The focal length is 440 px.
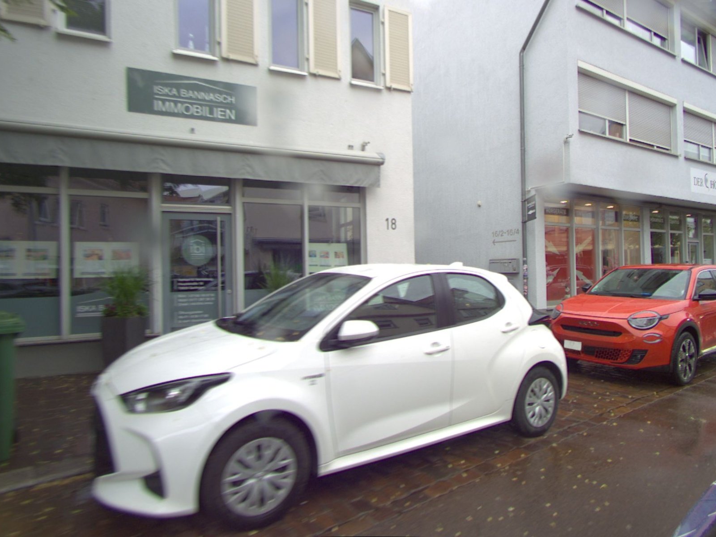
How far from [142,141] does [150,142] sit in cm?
9

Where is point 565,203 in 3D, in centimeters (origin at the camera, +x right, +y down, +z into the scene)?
(595, -179, 1256)

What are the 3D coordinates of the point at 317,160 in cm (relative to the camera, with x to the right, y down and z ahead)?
(-66, -167, 719)

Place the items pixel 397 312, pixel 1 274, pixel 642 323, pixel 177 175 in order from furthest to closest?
pixel 177 175 > pixel 1 274 > pixel 642 323 > pixel 397 312

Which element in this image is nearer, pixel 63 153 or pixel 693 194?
pixel 63 153

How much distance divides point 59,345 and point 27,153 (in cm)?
239

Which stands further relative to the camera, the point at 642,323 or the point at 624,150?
the point at 624,150

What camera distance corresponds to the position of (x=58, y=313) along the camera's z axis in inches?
239

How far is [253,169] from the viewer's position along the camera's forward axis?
6.78m

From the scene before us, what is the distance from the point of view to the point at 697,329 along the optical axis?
5768 mm

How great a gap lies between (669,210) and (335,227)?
10690 millimetres

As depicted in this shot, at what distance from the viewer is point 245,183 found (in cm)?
768

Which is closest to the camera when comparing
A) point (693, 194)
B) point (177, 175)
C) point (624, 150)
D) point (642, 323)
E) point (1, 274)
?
point (642, 323)

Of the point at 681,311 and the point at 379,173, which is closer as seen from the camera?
the point at 681,311

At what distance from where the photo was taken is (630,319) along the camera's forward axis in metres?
5.53

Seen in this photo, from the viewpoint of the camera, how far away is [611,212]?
1212cm

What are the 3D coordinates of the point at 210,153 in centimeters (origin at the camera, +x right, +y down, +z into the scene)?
(-215, -163, 655)

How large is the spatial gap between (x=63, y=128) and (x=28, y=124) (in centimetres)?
36

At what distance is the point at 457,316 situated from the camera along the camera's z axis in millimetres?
4387

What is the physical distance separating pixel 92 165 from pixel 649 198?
13.6 m

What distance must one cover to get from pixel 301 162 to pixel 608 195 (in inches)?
330

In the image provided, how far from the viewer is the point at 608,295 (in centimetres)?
635

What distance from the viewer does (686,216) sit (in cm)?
1638
